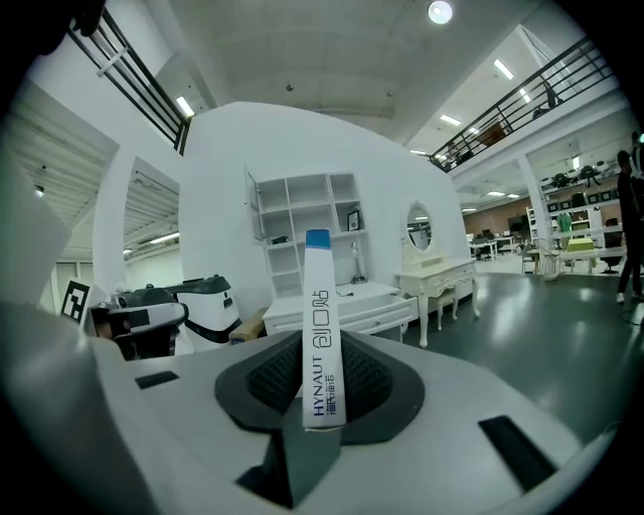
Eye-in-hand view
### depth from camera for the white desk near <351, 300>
3.3ft

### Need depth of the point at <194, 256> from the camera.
4.6ft

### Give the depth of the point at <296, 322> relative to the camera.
3.2ft

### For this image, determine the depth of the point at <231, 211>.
4.8ft

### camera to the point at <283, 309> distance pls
3.5ft

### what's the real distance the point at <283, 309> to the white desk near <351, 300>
1.6ft

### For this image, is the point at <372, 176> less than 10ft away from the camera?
yes

